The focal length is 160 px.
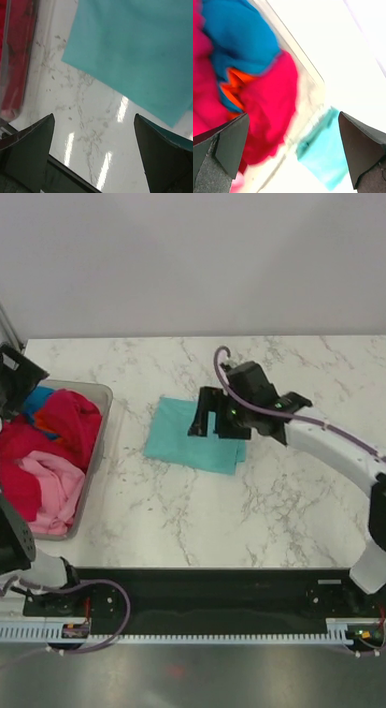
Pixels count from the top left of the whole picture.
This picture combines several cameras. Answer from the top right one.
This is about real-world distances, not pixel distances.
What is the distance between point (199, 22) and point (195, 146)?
0.192 meters

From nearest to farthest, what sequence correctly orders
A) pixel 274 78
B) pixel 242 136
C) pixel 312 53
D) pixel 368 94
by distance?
pixel 242 136
pixel 274 78
pixel 312 53
pixel 368 94

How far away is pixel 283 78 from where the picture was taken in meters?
0.238

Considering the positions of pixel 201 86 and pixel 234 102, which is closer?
pixel 201 86

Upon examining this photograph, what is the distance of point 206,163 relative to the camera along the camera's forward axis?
0.079 metres

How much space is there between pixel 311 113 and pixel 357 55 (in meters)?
0.249

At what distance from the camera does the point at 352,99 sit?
0.525 meters

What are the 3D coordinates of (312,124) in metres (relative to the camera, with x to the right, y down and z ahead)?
(0.068, 0.080, 0.451)

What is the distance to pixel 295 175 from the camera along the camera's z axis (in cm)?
44.6

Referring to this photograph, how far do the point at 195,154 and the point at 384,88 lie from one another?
0.695 m

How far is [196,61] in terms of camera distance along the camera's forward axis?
0.684ft

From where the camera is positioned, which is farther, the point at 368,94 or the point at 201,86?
the point at 368,94

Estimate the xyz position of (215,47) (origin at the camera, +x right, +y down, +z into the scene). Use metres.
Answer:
(-0.108, -0.071, 0.232)

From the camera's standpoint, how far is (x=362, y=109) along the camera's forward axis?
22.15 inches

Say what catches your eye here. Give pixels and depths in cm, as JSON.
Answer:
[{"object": "orange cloth", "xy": [236, 86], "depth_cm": 23.8}]

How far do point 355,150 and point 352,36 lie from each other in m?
0.461

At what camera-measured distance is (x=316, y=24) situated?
40.5cm

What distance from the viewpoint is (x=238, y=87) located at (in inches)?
9.52
